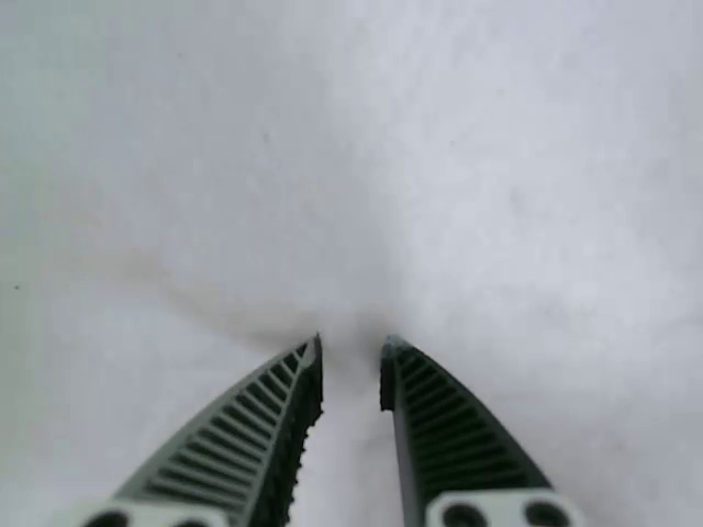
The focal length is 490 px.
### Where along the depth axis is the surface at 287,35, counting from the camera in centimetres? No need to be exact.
around 10 cm

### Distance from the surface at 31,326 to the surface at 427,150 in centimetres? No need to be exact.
around 11 cm

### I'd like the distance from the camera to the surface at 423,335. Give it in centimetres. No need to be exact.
around 13 cm

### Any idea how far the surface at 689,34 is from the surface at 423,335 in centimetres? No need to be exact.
around 9 cm

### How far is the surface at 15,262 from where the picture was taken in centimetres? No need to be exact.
around 12 cm

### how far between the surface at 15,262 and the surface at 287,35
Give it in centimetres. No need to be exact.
around 9 cm

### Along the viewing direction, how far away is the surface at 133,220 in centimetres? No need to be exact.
around 12 cm

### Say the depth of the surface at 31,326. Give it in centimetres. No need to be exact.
around 13 cm

